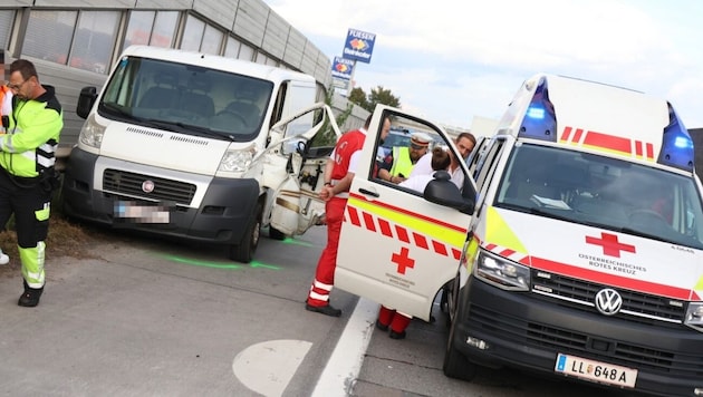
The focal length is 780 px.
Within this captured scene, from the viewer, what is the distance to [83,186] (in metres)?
8.34

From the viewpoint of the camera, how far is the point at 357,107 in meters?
44.2

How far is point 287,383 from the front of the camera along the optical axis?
16.7ft

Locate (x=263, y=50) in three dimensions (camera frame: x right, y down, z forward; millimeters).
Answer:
(-2614, -4412, 23406)

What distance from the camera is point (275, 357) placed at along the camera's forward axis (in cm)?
562

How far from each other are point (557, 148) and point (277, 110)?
13.3ft

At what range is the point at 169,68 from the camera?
30.9 feet

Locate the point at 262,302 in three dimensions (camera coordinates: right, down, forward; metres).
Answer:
(-0.82, 0.97, 7.27)

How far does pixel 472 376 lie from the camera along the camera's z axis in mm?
5902

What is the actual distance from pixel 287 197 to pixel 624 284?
4.94 metres

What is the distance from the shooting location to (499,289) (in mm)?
5340

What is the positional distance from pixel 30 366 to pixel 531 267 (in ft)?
10.5

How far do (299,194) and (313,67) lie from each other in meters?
23.1

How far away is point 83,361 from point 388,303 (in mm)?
2586

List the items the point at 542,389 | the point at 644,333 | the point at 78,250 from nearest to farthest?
the point at 644,333
the point at 542,389
the point at 78,250

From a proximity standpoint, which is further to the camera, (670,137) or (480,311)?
(670,137)

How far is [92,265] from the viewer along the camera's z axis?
745 centimetres

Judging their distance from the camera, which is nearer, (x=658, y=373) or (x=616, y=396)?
(x=658, y=373)

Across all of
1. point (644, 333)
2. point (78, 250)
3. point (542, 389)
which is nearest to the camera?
point (644, 333)

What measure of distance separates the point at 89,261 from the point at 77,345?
2606 millimetres

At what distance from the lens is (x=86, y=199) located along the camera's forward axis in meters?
8.25

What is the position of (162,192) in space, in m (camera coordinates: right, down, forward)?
(-1.98, -0.06, 8.20)
